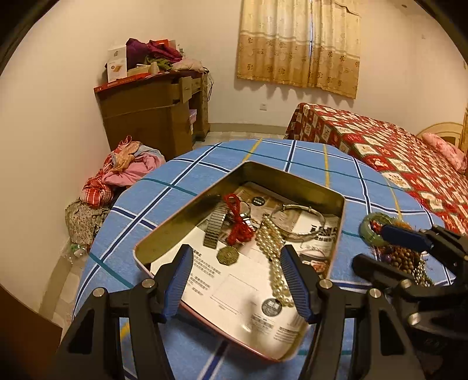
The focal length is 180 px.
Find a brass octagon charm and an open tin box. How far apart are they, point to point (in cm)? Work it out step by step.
Brass octagon charm: pixel (227, 255), depth ≈ 18.3 cm
Open tin box: pixel (295, 181), depth ≈ 22.7 cm
Gap across the image ≈ 12.0 cm
Depth gap = 22.7 - 18.3 = 4.4 cm
Total distance = √(gap across the image² + depth gap²) = √(12.0² + 4.4²) = 12.8 cm
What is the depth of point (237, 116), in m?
2.048
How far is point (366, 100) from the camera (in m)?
1.609
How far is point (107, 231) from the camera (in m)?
0.188
